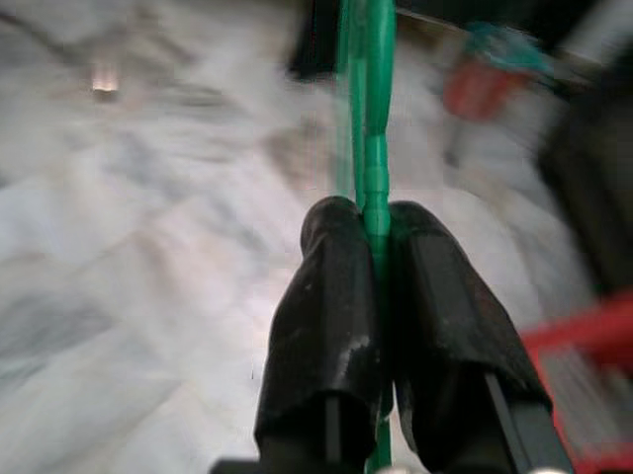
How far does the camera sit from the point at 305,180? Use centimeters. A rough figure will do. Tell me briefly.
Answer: The z-distance from the camera to the point at 305,180 is 104 cm.
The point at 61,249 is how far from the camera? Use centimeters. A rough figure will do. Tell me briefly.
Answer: In this image, the depth of the point at 61,249 is roughly 81 cm.
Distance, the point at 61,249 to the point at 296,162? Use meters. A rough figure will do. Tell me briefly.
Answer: The straight-line distance between the point at 61,249 and the point at 296,162 is 0.58 m.
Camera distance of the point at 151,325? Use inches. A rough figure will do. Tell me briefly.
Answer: The camera is separated from the point at 151,325 by 31 in.
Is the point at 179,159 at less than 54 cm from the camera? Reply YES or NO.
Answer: NO
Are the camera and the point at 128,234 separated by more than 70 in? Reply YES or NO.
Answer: NO
